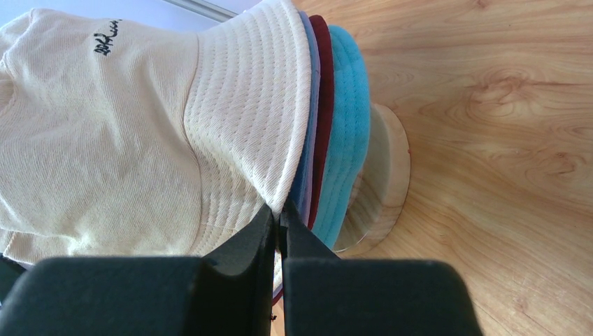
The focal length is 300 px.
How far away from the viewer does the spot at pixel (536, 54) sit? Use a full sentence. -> The estimated depth of the spot at pixel (536, 54) from the camera is 17.3 centimetres.
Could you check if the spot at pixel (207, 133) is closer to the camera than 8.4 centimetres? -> No
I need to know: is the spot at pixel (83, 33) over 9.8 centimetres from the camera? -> Yes
